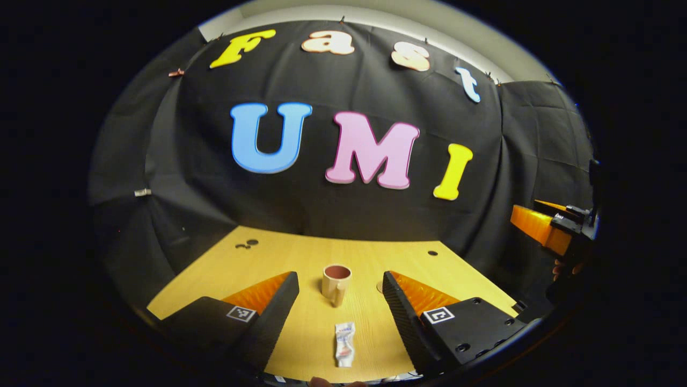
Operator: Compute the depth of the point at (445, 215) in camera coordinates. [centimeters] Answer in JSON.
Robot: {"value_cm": 78.9}
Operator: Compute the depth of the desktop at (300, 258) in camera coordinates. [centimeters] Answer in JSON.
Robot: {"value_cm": 63.9}
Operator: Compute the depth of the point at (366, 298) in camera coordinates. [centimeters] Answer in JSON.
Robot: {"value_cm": 45.1}
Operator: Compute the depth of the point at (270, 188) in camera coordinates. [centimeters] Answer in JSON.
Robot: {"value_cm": 69.7}
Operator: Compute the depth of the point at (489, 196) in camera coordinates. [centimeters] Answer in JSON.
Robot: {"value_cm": 76.1}
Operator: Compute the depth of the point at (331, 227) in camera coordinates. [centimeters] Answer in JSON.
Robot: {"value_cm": 78.4}
